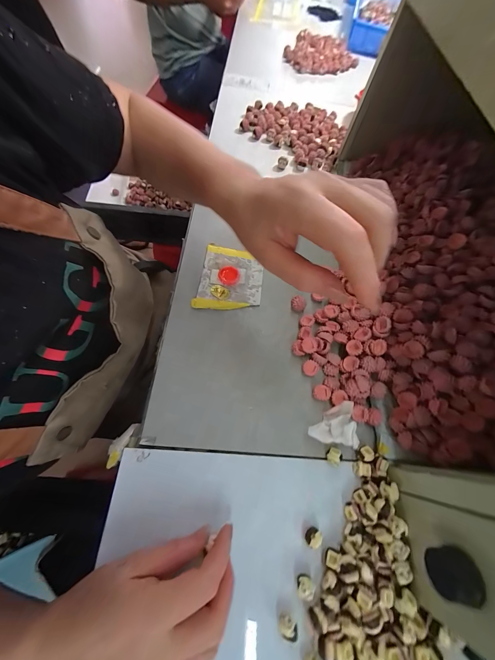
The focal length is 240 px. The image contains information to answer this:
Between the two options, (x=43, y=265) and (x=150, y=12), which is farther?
(x=150, y=12)

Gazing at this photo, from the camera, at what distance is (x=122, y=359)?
250mm

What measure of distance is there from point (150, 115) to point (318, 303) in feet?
0.960

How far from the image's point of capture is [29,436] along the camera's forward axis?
0.188 meters

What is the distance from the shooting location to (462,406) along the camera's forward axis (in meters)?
0.252

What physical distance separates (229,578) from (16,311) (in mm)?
261

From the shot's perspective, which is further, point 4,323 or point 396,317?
point 396,317

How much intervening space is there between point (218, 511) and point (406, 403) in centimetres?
23.3

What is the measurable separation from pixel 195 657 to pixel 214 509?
0.086m

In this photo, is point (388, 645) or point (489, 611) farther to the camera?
point (388, 645)

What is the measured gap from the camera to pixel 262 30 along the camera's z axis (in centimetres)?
79.5

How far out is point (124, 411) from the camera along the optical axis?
0.383m

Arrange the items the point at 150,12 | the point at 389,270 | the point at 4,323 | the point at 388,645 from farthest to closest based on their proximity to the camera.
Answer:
1. the point at 150,12
2. the point at 389,270
3. the point at 388,645
4. the point at 4,323

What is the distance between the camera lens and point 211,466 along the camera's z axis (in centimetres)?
25.4

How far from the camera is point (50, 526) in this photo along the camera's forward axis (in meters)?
0.282

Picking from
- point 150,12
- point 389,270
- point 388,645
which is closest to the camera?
point 388,645

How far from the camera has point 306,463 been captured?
0.864 ft

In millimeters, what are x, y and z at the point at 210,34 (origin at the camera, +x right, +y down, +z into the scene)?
(-135, -1074, 870)

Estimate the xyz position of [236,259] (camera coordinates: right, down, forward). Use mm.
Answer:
(-17, -109, 368)

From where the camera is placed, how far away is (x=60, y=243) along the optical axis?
0.613 ft

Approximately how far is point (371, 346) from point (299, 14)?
4.183 ft

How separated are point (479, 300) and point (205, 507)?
1.242 feet

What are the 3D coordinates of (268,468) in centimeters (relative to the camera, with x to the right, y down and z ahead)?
(2.2, 14.9, 25.7)
